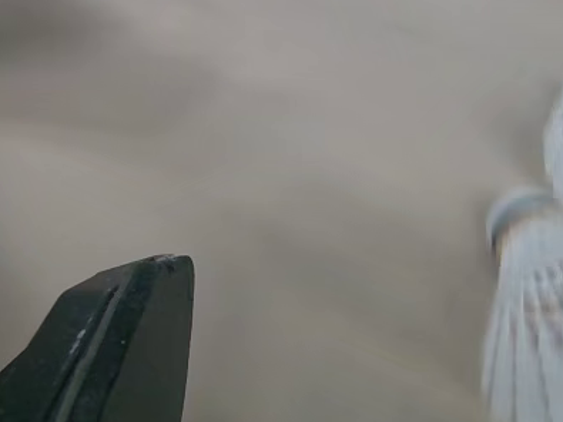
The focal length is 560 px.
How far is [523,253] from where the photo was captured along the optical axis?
0.187 metres

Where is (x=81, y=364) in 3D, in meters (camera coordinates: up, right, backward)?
(-0.017, -0.022, -0.064)

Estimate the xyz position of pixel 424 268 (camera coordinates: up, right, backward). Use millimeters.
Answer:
(-19, 48, -184)

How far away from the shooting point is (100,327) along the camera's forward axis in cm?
7.0

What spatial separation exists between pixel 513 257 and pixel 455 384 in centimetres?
5.8

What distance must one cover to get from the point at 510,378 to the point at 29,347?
5.03 inches

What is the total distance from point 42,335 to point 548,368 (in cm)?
13.5

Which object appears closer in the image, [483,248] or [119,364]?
[119,364]

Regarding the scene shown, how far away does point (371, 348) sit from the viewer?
16.0 cm

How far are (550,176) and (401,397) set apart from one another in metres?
0.123

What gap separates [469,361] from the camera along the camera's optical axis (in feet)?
0.508

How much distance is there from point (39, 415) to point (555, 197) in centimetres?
20.1

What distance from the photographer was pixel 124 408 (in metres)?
0.066

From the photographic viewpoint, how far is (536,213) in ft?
0.662

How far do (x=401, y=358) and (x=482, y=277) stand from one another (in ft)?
0.144

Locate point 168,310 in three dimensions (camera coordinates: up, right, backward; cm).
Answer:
(-1.5, -1.7, -8.7)

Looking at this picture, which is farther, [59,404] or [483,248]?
[483,248]

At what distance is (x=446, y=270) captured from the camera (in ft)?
0.599

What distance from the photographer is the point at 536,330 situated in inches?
6.34

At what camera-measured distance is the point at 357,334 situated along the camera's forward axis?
0.538 ft
